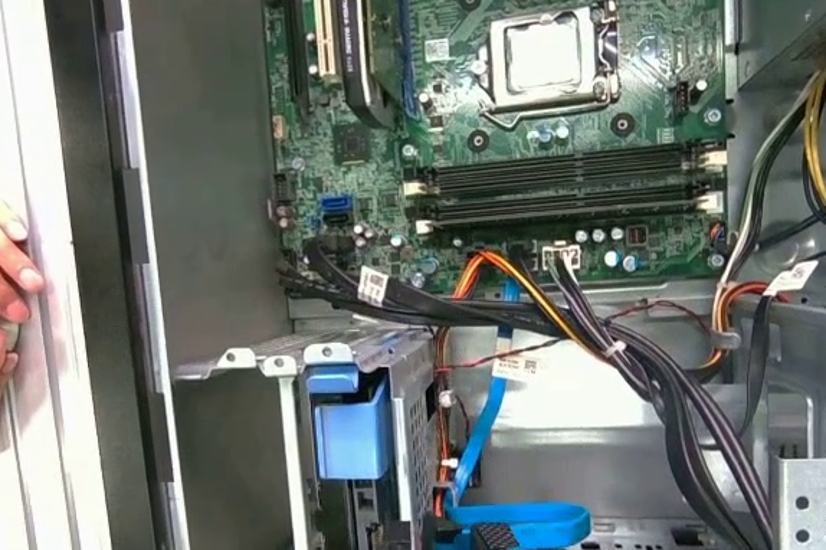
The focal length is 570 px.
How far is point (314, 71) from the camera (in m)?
0.319
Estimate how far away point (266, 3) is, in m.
0.330
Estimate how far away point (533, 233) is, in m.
0.307
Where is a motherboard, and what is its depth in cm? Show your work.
Location: (533, 118)
Opposite edges: (274, 134), (725, 134)
Span in pixels = 725 - 274 = 451 px
Physical span: about 24.4 cm
Depth = focal length * physical span / span in pixels = 570 * 24.4 / 451 = 30.8 cm
